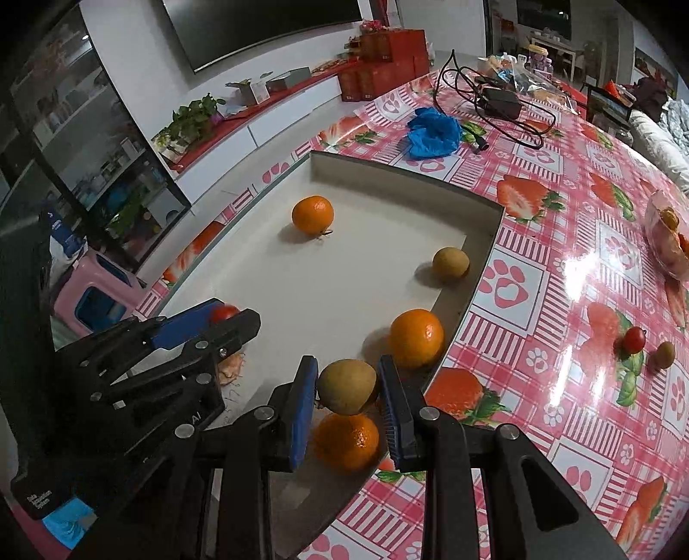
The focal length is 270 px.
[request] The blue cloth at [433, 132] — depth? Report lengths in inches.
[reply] About 11.3 inches.
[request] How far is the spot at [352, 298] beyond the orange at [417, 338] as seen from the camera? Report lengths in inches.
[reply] About 2.2 inches.
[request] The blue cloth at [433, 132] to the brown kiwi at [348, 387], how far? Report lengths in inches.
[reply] About 13.1 inches.
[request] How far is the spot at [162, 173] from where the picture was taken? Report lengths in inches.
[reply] About 39.9 inches.
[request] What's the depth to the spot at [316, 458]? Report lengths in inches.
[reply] About 5.6 inches.
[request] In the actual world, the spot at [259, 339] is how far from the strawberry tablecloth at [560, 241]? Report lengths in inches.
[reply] About 11.0 inches.
